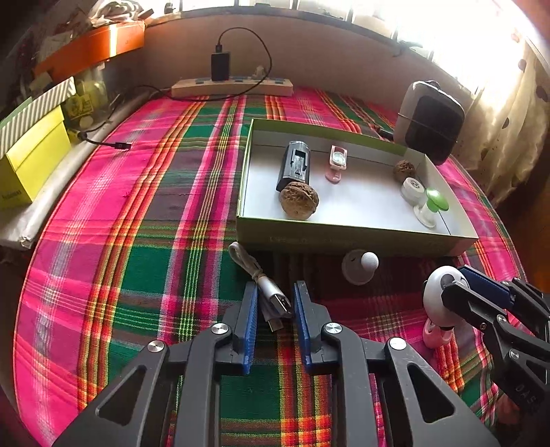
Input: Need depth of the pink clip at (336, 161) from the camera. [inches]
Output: About 7.6 inches from the camera.
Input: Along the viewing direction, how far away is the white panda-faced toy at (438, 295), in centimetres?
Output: I'd estimate 10.5 centimetres.
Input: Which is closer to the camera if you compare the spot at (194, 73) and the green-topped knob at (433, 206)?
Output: I'd say the green-topped knob at (433, 206).
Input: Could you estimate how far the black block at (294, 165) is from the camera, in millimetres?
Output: It's 181 millimetres away.
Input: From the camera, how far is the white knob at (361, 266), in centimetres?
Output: The depth is 13.3 centimetres.
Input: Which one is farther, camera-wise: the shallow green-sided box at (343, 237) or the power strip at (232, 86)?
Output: The power strip sits farther back.
